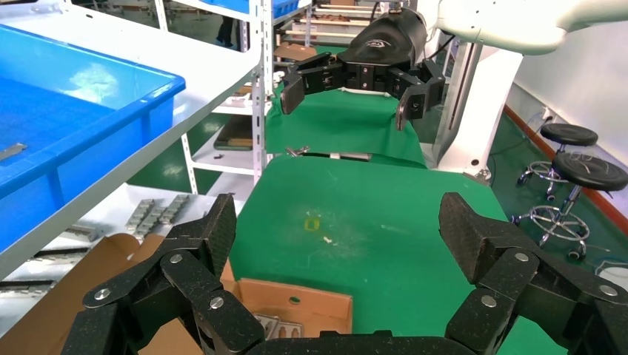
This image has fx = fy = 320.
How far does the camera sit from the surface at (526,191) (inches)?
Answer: 91.5 inches
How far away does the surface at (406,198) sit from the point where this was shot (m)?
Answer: 0.782 meters
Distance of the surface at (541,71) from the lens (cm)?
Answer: 303.6 centimeters
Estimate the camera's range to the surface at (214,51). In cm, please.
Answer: 68.1 centimeters
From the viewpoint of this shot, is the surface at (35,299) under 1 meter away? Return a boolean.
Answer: True
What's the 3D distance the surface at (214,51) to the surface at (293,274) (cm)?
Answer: 48.9 centimeters
